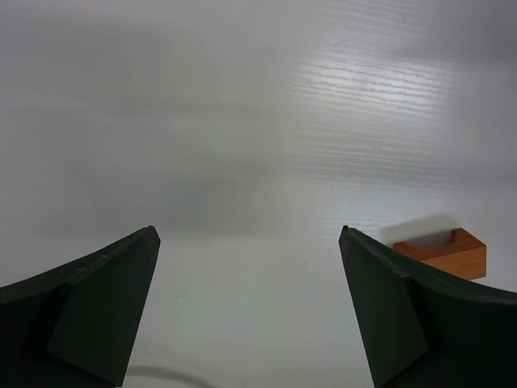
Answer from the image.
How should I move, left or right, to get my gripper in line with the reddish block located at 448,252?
right
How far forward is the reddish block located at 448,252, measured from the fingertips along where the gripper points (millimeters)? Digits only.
35
